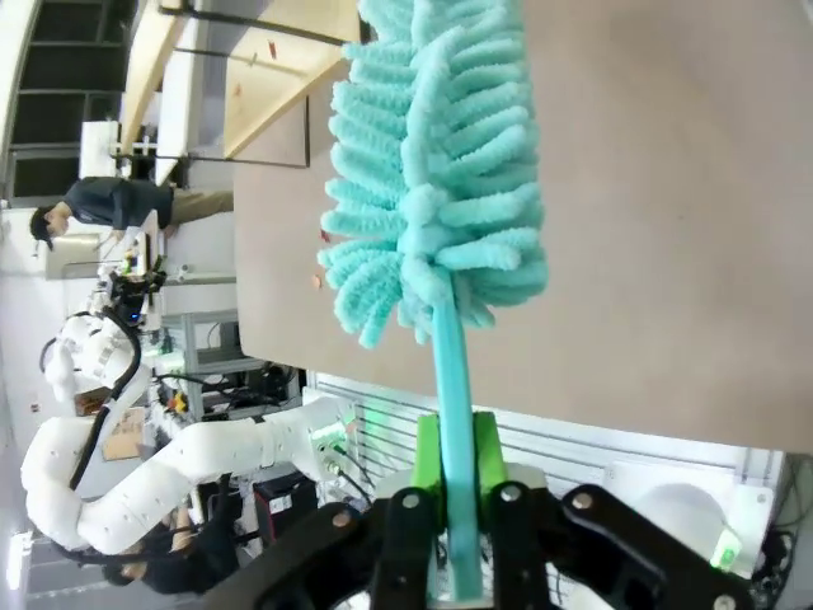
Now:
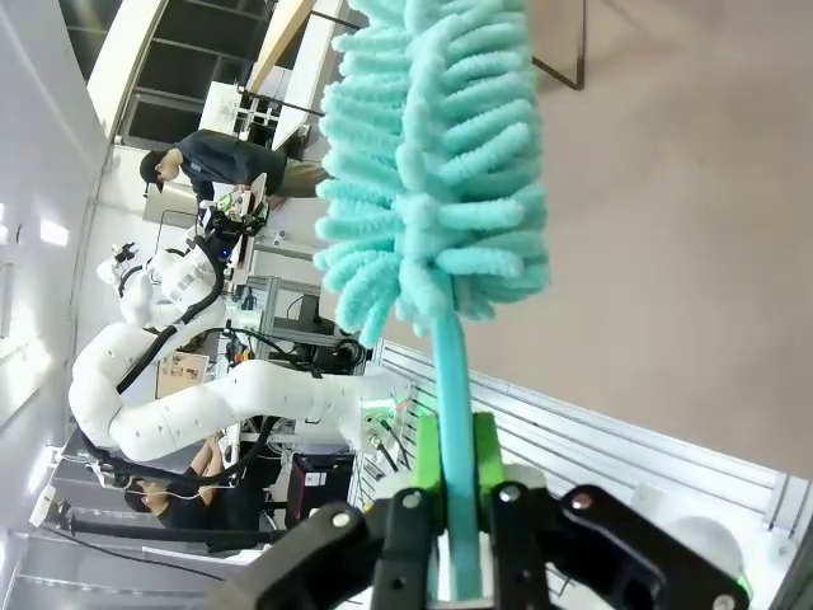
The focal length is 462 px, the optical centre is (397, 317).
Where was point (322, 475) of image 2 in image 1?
[285, 499]
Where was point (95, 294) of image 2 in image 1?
[18, 370]
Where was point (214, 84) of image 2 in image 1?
[86, 124]
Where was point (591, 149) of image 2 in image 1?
hidden
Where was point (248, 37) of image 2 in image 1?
[111, 67]
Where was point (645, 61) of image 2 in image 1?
[537, 49]
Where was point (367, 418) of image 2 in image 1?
[320, 448]
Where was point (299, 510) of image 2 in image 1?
[272, 535]
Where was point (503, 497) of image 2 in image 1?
on the gripper
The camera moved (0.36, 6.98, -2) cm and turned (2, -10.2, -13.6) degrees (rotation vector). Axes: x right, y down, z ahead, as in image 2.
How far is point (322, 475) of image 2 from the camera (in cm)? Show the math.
Match in image 1: (285, 499)
Lens distortion: too large to triangulate
Estimated depth: about 217.3 cm
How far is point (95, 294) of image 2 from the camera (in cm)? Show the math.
Match in image 1: (18, 370)
Lens distortion: too large to triangulate
Estimated depth: about 587.1 cm
